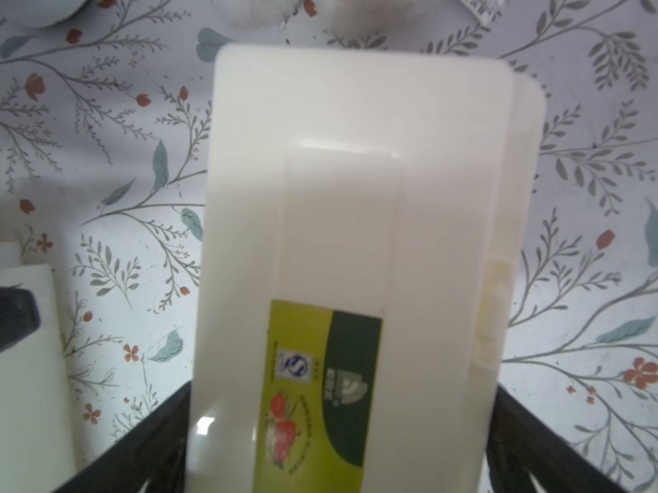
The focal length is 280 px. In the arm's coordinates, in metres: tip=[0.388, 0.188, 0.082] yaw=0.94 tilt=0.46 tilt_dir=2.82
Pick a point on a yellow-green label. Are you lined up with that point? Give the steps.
Yellow-green label: pixel (323, 344)
Where the gripper would land: (342, 398)
Gap right in the picture ≈ -0.004 m
Gap up in the picture ≈ 0.022 m
Picture right, in the arm's axes = (cos(yaw), sin(yaw)) = (cos(0.94), sin(0.94)) = (0.590, 0.808)
Picture up, in the arm's axes = (-sin(yaw), cos(yaw)) = (-0.808, 0.590)
Move = gap right × picture right + gap up × picture up = -0.004 × (0.590, 0.808) + 0.022 × (-0.808, 0.590) = (-0.020, 0.010) m
Target = tip + move = (0.388, 0.188) + (-0.020, 0.010) = (0.368, 0.198) m
Distance to move = √((-0.020)² + 0.010²) = 0.022 m
Lined up (within 0.02 m)? 0.022 ≥ 0.02, so no
